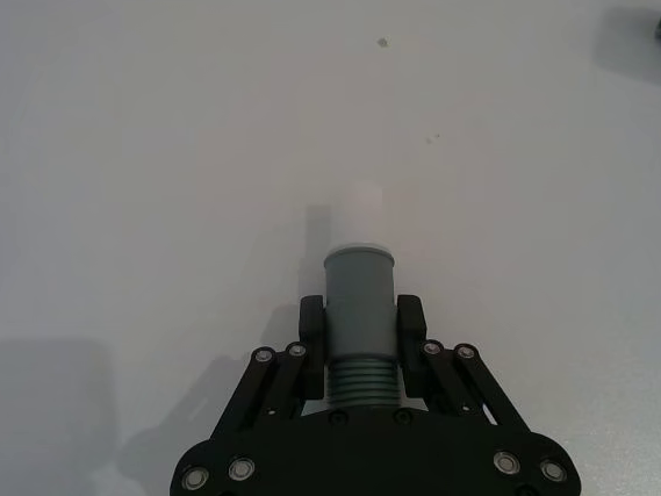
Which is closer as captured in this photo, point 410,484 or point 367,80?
point 410,484

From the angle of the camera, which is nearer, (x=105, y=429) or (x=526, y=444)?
(x=526, y=444)

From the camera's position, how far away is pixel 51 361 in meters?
0.163

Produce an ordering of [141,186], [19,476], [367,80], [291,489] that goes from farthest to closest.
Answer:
[367,80] > [141,186] > [19,476] > [291,489]

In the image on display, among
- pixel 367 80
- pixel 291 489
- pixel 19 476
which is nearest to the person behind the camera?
pixel 291 489

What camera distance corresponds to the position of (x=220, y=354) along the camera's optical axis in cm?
16.7

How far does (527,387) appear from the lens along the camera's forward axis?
0.539 feet

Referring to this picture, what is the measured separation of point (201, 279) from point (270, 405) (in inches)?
2.76

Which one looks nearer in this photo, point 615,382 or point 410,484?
point 410,484

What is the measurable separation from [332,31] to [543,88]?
116 mm

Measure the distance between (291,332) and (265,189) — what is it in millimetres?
65

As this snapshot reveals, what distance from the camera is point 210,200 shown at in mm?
196

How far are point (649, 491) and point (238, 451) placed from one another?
0.459 ft

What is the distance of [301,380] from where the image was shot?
0.473 ft

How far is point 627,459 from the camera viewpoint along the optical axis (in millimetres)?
151

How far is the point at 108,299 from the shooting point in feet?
0.572

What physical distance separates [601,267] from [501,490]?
0.429 ft

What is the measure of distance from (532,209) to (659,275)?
58 millimetres

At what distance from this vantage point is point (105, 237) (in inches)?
7.33

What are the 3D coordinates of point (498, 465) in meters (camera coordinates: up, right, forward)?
(-0.048, 0.037, 0.099)

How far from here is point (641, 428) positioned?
0.156m

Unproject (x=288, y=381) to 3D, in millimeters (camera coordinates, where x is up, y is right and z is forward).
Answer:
(-41, -13, 138)

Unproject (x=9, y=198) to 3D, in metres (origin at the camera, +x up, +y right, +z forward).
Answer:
(0.021, -0.133, 0.193)
